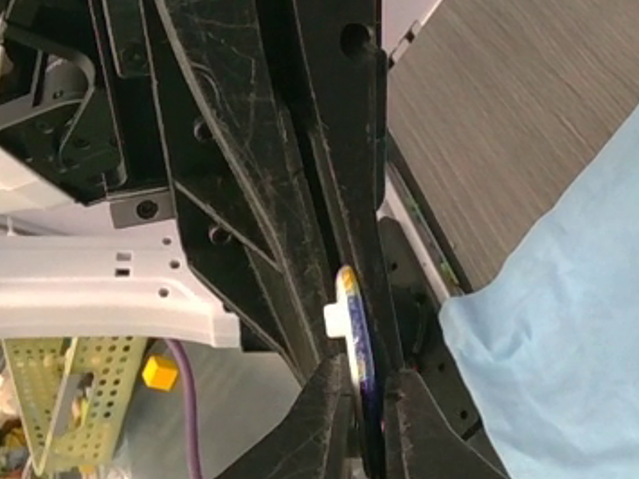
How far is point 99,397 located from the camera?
85.9 cm

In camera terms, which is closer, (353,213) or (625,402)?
(353,213)

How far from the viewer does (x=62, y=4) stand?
26.6cm

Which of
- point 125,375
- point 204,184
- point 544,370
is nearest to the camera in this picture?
point 204,184

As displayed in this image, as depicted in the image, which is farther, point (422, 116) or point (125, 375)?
point (125, 375)

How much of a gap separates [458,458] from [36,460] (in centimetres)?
87.0

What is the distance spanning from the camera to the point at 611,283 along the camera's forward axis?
429mm

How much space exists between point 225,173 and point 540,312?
12.50 inches

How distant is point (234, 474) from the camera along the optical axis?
0.294ft

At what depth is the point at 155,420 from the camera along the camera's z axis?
0.847 m

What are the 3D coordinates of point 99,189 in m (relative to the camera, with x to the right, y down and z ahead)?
(-0.090, -0.020, 0.332)

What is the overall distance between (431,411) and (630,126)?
1.284 feet

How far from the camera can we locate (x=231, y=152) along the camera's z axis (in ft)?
0.549

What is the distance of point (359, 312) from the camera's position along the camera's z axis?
152 mm

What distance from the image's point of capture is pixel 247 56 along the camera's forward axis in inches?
6.62

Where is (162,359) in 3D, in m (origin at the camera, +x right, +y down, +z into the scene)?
(-0.167, 0.131, 0.853)

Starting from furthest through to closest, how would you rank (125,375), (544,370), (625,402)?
(125,375) > (544,370) > (625,402)

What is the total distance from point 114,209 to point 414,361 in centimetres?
34.7

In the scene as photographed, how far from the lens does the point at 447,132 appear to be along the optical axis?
0.600m

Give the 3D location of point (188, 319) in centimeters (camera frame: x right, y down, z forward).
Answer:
(-7.6, 4.8, 46.3)

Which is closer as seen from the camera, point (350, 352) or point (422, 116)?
point (350, 352)
